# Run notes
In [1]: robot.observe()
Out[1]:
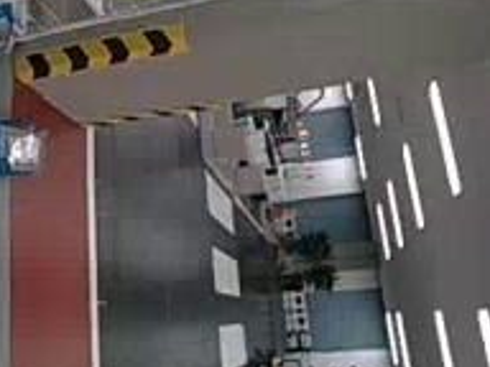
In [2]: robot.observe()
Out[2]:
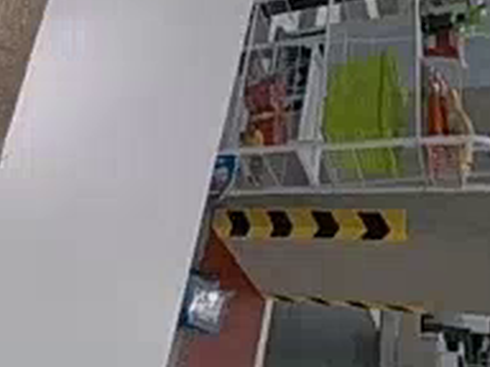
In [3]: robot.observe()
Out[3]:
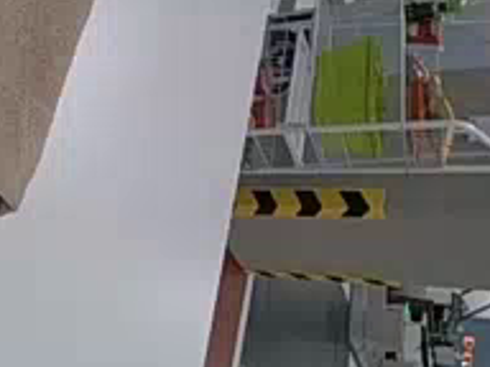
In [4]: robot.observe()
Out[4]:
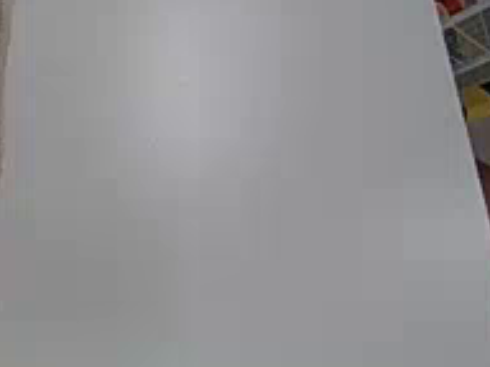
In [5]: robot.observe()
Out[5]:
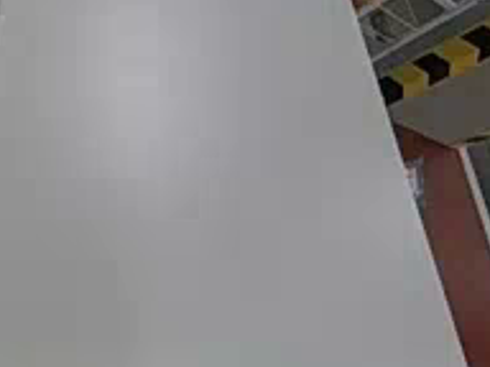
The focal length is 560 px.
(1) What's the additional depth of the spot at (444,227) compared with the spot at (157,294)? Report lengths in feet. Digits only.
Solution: 7.5
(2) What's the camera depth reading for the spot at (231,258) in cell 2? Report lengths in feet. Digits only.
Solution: 9.1
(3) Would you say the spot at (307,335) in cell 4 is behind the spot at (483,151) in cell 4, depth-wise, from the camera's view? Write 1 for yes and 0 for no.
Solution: 0
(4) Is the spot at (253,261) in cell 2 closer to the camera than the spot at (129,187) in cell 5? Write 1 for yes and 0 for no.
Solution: 0
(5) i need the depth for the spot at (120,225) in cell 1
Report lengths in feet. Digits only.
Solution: 11.8
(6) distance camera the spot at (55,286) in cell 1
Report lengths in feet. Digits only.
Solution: 8.3
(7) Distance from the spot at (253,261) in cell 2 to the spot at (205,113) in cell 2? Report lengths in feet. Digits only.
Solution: 7.2
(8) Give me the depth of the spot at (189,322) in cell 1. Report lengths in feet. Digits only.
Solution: 17.1
